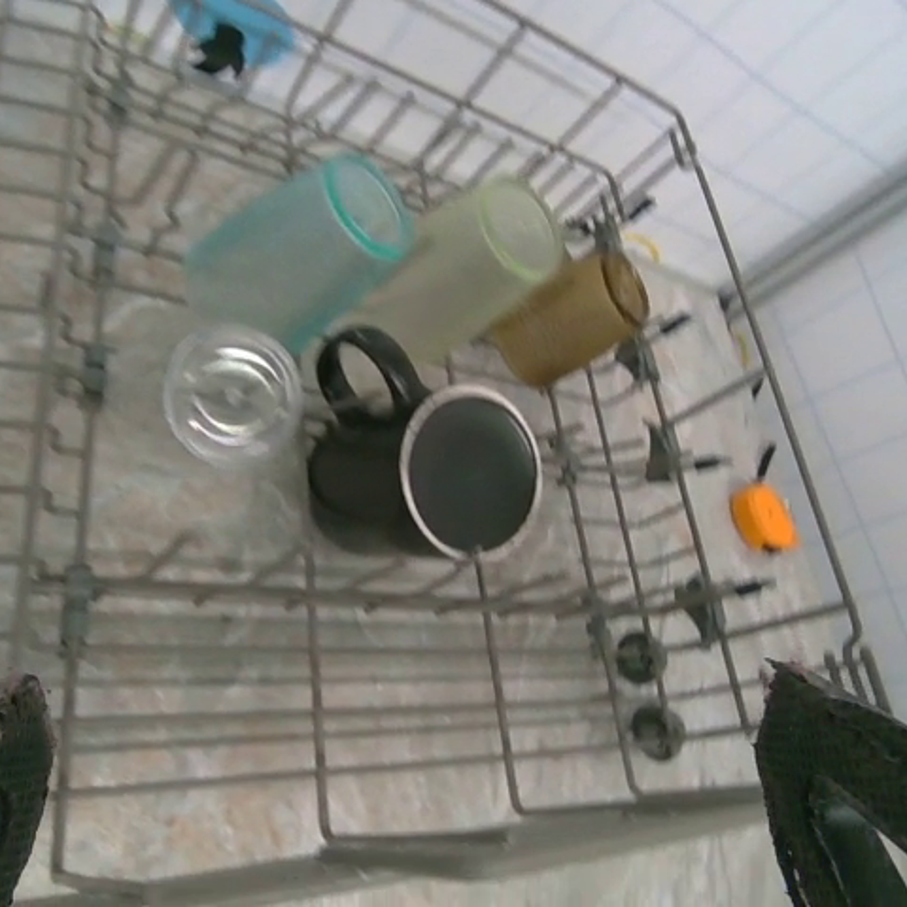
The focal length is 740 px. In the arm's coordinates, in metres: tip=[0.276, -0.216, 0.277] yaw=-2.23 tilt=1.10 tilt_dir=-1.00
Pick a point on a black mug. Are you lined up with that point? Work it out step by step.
Black mug: at (433, 477)
Spot straight below the gripper: (37, 823)
Gap right in the image: about 0.113 m
Gap up in the image: about 0.134 m
Image right, in the arm's axes = (cos(yaw), sin(yaw)) = (cos(-2.23), sin(-2.23)) = (-0.612, -0.790)
Image up, in the arm's axes = (-sin(yaw), cos(yaw)) = (0.790, -0.612)
Move = gap right * image right + gap up * image up = 0.113 * (-0.612, -0.790) + 0.134 * (0.790, -0.612) = (0.037, -0.171) m
Target = tip + move = (0.276, -0.216) + (0.037, -0.171) = (0.313, -0.387) m
Length of the move = sqrt(0.037^2 + (-0.171)^2) = 0.175 m
Lined up (within 0.02 m)? 0.175 >= 0.02, so no
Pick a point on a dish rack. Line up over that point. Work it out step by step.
Dish rack: at (274, 698)
Spot straight below the gripper: (37, 823)
Gap right in the image: about 0.098 m
Gap up in the image: about 0.060 m
Image right, in the arm's axes = (cos(yaw), sin(yaw)) = (cos(-2.23), sin(-2.23)) = (-0.612, -0.790)
Image up, in the arm's axes = (-sin(yaw), cos(yaw)) = (0.790, -0.612)
Move = gap right * image right + gap up * image up = 0.098 * (-0.612, -0.790) + 0.060 * (0.790, -0.612) = (-0.013, -0.114) m
Target = tip + move = (0.276, -0.216) + (-0.013, -0.114) = (0.263, -0.330) m
Length of the move = sqrt((-0.013)^2 + (-0.114)^2) = 0.115 m
Lined up before moving (within 0.02 m)? 0.115 >= 0.02, so no
